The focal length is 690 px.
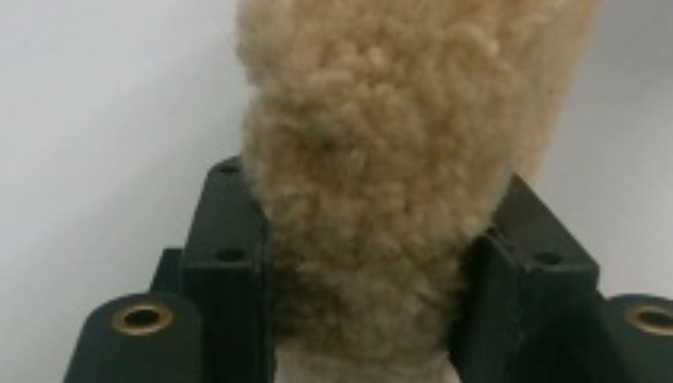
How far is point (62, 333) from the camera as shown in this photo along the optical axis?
189 millimetres

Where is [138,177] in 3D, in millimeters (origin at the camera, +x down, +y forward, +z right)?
(-5, 227, -65)

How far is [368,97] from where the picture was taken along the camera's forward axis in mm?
86

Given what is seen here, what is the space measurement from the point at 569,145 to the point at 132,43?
0.17m

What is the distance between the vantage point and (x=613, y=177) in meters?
0.26

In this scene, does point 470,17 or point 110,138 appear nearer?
point 470,17

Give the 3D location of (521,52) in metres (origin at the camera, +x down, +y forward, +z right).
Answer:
(-0.016, 0.085, 0.022)

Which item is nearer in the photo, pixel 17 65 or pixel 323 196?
pixel 323 196

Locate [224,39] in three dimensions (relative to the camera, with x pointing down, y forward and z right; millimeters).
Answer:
(-59, 274, -44)

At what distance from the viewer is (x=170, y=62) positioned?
26.3 cm

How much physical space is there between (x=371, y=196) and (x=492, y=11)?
2.7 cm

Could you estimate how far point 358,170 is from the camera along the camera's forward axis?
9.0 centimetres

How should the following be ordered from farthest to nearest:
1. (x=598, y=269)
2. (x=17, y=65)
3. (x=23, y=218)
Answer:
(x=17, y=65)
(x=23, y=218)
(x=598, y=269)

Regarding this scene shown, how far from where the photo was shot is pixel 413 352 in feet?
0.32

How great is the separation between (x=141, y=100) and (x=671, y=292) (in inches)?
7.54

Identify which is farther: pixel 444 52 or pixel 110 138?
pixel 110 138

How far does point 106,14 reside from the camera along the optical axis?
0.900 ft

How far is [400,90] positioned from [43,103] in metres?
0.19

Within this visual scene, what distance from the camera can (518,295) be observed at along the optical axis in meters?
0.08

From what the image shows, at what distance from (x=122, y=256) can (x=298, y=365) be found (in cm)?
12.0

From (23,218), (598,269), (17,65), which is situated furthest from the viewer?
(17,65)

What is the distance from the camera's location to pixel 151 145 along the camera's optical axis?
0.24 meters
